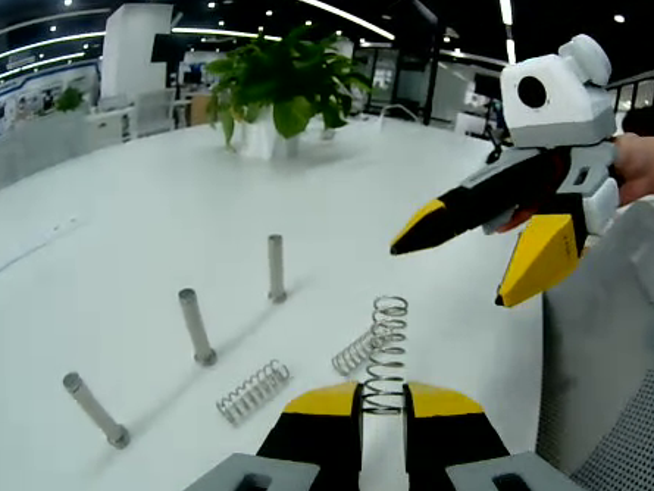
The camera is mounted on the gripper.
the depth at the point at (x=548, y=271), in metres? 0.114
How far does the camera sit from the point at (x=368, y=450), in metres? 0.151
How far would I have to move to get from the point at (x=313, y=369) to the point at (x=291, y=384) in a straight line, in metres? 0.020
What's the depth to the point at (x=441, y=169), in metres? 0.729
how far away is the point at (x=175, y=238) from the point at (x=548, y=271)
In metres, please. 0.371
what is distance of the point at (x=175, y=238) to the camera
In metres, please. 0.350
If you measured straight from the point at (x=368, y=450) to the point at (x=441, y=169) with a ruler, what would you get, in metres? 0.708
